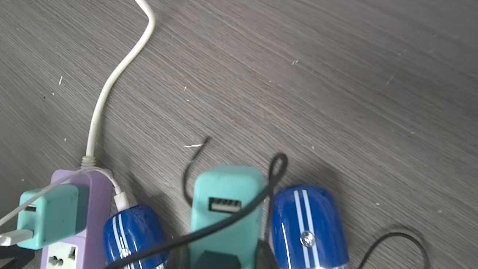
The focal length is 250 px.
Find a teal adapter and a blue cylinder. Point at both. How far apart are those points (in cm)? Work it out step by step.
Teal adapter: at (48, 217), depth ≈ 20.2 cm
Blue cylinder: at (309, 240), depth ≈ 18.4 cm
Offset across the image ≈ 20.9 cm
Depth offset = 20.2 − 18.4 = 1.8 cm
Distance = √(offset across the image² + depth offset²) = √(20.9² + 1.8²) = 21.0 cm
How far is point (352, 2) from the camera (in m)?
0.229
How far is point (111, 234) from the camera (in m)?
0.226
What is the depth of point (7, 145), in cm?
30.3
